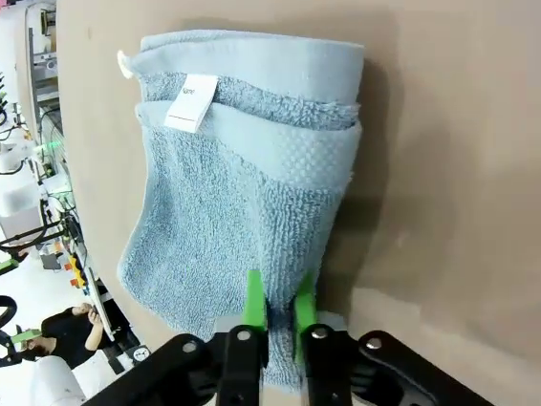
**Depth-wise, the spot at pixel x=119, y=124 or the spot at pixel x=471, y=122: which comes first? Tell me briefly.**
the spot at pixel x=471, y=122

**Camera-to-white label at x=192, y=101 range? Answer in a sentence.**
The white label at x=192, y=101 sits about 163 mm away.

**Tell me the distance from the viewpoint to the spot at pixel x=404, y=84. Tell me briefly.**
Depth: 109 mm.

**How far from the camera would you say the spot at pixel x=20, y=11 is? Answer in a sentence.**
Its depth is about 3184 mm.

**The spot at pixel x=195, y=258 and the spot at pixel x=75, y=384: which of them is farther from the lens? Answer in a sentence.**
The farther one is the spot at pixel x=75, y=384.

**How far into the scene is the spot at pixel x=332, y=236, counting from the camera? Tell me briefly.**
155 mm, roughly.

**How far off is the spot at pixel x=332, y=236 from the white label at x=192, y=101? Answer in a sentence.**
It comes to 93 mm.

